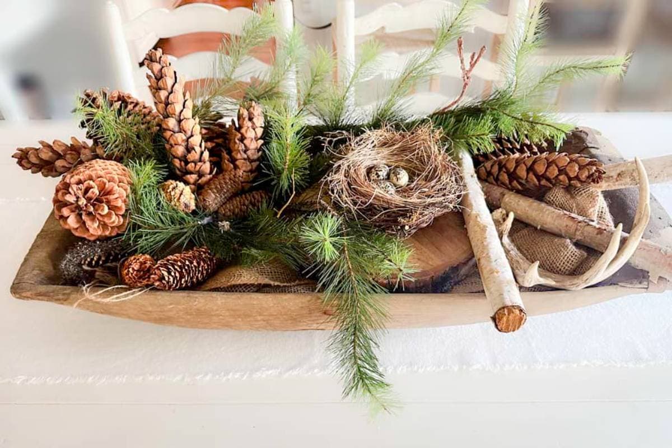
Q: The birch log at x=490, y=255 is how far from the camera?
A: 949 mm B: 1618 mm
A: A: 949 mm
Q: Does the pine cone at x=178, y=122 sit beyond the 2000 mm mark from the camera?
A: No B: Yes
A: A: No
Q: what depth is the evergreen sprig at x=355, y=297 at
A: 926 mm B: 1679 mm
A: A: 926 mm
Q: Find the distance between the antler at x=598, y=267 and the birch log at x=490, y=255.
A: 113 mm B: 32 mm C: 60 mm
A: A: 113 mm
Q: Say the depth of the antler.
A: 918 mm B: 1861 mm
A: A: 918 mm
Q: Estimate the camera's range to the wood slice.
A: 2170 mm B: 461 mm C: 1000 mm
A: C: 1000 mm
